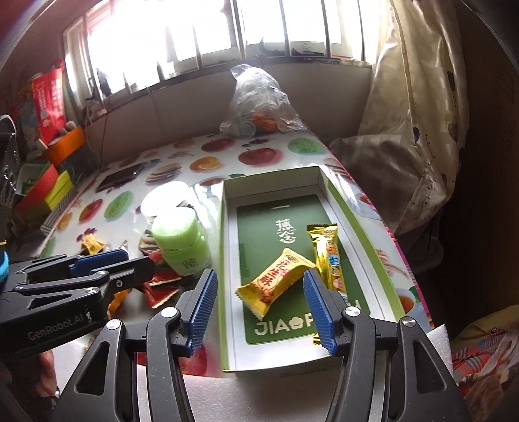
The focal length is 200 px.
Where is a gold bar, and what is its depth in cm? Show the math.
Location: (327, 257)
Opposite edges: (315, 263), (340, 259)
Span in pixels = √((340 − 315)² + (263 − 259)²) = 25 px
Actual span ≈ 2.4 cm
Distance = focal length × actual span / span in pixels = 200 × 2.4 / 25 = 19.2 cm
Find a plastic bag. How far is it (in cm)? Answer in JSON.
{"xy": [259, 101], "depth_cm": 42.9}
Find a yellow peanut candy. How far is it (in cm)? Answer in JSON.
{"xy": [275, 285], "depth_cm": 17.2}
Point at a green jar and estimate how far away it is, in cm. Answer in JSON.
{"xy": [182, 239], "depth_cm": 18.2}
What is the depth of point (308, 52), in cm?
47.2
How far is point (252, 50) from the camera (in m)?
0.47
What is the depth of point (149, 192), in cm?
37.4
